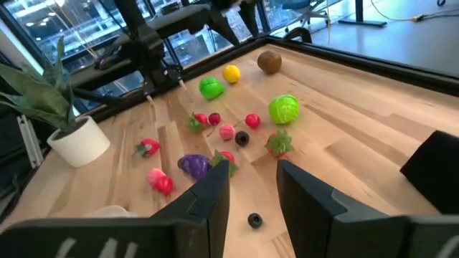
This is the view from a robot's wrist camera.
1. If the arm carries something sideways from the green ball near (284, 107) to the glossy purple eggplant, which direction does it move across the picture, right or left?
left
2. When shrinking the frame from the left edge only, which survives the crop longest, the green ball or the glossy purple eggplant?
the green ball
